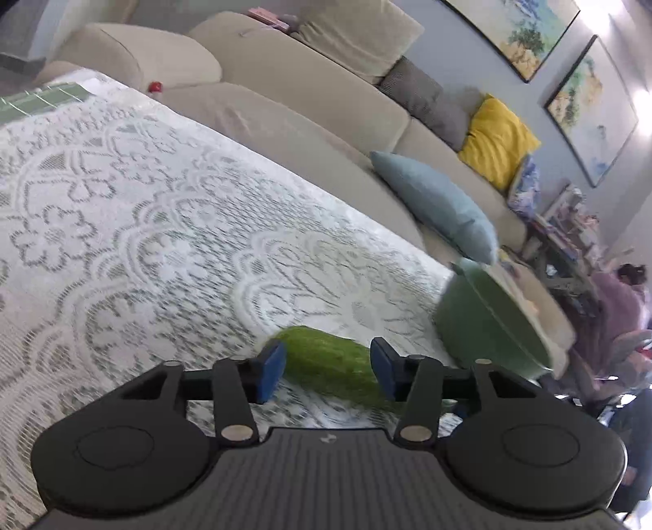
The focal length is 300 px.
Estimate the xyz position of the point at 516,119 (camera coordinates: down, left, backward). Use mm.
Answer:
(-797, -989, -1214)

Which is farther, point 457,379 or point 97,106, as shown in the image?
point 97,106

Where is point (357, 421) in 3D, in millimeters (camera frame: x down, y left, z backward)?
(104, -21, -194)

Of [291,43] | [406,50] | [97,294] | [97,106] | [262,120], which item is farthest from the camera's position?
[406,50]

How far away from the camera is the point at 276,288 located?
0.829 ft

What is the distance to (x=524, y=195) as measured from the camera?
134.9 cm

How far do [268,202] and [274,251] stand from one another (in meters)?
0.10

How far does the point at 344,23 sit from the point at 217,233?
4.024ft

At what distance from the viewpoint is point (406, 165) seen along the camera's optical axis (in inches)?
30.88

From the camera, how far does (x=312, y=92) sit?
1.04 m

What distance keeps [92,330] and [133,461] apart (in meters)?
0.13

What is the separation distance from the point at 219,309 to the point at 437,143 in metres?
1.33

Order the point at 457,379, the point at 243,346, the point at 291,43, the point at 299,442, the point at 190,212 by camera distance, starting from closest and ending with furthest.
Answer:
the point at 299,442
the point at 457,379
the point at 243,346
the point at 190,212
the point at 291,43

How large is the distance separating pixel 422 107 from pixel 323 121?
1.544 feet

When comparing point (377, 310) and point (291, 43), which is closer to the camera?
point (377, 310)

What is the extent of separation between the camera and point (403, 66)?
111.2 centimetres

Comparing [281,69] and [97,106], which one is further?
[281,69]

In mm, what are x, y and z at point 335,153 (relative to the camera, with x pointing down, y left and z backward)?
(-299, -22, -729)

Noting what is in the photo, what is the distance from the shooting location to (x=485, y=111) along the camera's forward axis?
1.22 metres

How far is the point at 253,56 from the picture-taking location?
3.072 ft

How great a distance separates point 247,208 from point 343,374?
0.730 ft

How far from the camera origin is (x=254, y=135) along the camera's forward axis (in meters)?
0.54

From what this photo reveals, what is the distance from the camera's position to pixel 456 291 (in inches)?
13.07
